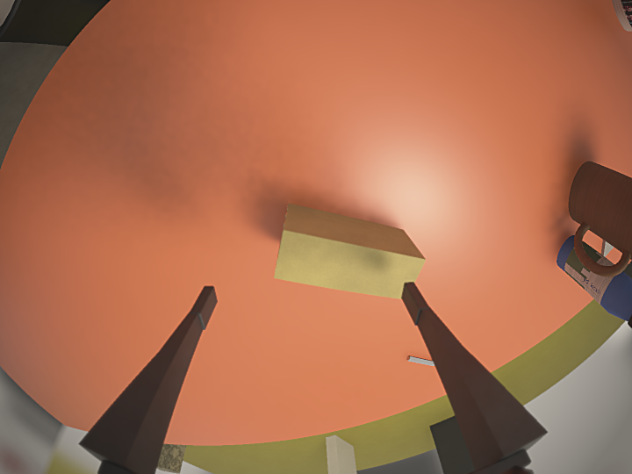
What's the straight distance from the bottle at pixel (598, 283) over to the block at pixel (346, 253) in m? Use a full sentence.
The estimated distance from the block at pixel (346, 253) to the bottle at pixel (598, 283) is 0.260 m.

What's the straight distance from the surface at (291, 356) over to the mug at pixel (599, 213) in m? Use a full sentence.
The estimated distance from the mug at pixel (599, 213) to the surface at (291, 356) is 0.332 m.

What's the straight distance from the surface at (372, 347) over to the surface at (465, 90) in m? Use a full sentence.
The estimated distance from the surface at (465, 90) to the surface at (372, 347) is 0.237 m.

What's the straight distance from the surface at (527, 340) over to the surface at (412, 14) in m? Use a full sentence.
The estimated distance from the surface at (412, 14) to the surface at (527, 340) is 0.408 m.

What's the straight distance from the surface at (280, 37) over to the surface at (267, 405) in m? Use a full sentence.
The estimated distance from the surface at (267, 405) to the surface at (280, 37) is 0.381 m.

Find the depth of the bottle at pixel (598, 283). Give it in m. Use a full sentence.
From the viewpoint of this photo, the bottle at pixel (598, 283) is 0.145 m away.

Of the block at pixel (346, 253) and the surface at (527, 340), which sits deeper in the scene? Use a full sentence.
Of the block at pixel (346, 253) and the surface at (527, 340), the one farther from the camera is the surface at (527, 340).

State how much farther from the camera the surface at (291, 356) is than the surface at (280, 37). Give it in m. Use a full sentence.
From the viewpoint, the surface at (291, 356) is farther than the surface at (280, 37) by approximately 0.119 m.

